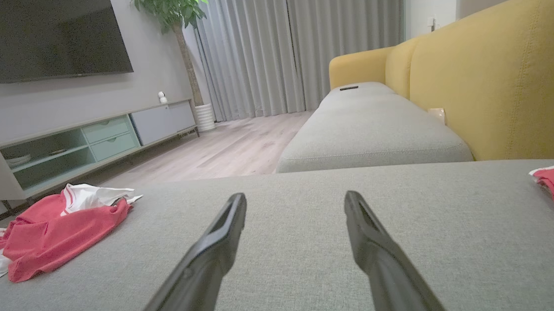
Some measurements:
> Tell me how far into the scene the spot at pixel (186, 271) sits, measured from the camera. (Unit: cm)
7
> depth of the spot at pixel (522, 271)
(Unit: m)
0.19
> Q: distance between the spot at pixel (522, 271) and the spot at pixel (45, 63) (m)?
2.88
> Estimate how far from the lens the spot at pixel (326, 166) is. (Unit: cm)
71
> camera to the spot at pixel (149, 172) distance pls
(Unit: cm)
219
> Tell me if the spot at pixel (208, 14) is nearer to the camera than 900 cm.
yes
